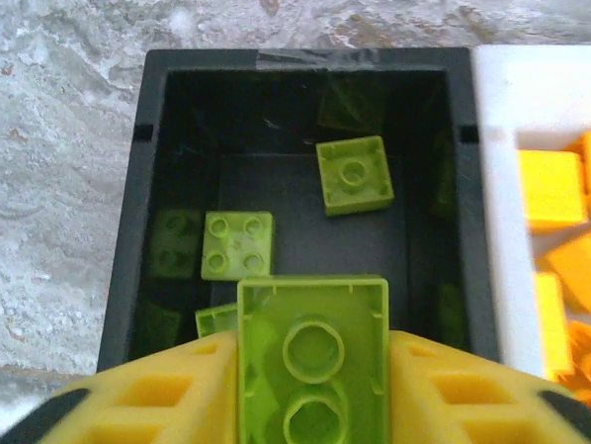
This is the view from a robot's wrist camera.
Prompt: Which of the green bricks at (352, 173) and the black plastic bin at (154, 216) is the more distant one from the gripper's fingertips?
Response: The green bricks.

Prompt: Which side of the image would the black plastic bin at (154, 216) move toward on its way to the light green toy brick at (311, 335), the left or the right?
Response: Right.

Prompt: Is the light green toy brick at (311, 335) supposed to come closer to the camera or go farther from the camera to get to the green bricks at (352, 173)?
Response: Farther.

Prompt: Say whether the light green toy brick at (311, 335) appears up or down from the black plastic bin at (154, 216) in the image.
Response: Down.

